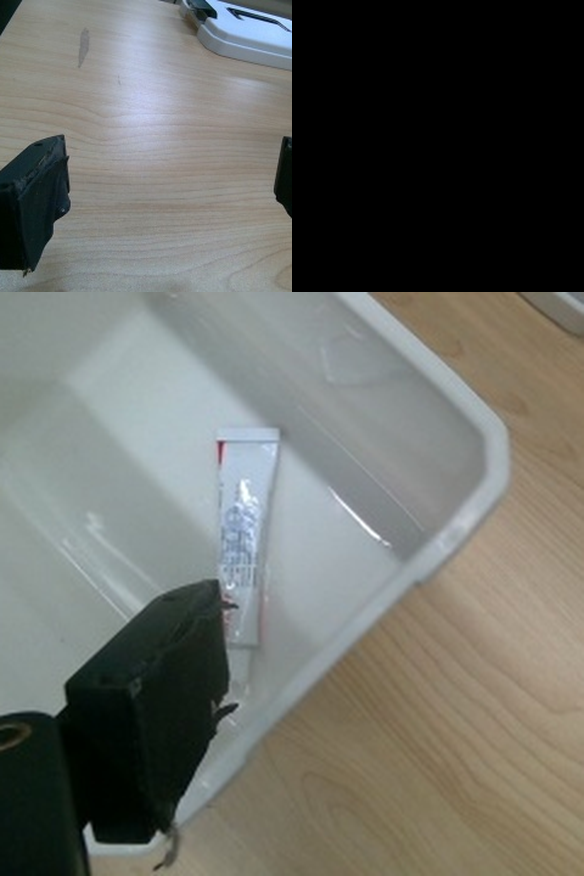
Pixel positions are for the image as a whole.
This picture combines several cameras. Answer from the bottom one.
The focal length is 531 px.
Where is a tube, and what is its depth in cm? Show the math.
Location: (247, 531)
Opposite edges: (245, 649), (249, 430)
Span in pixels = √((249 − 245)² + (649 − 430)²) = 219 px
Physical span ≈ 11.8 cm
Distance from the camera = focal length × physical span / span in pixels = 531 × 11.8 / 219 = 28.6 cm
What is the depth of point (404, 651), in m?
0.279
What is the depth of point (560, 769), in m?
0.271
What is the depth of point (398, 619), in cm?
28.1
